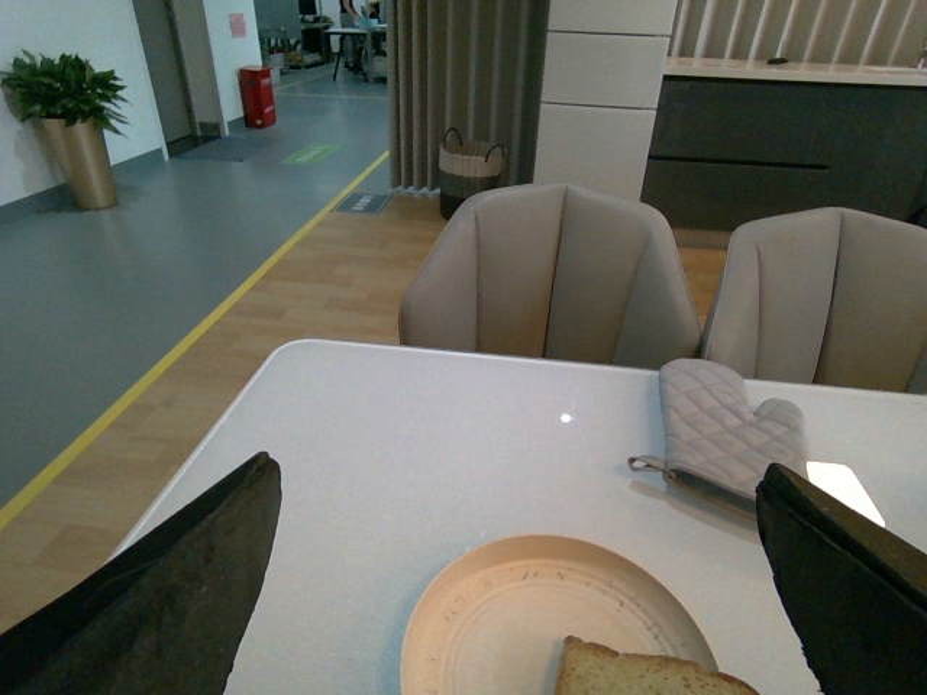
Euclidean distance, fingertips → the plate near (507,616)?
1. 16.1 in 2. 8.6 in 3. 30.2 in
1.
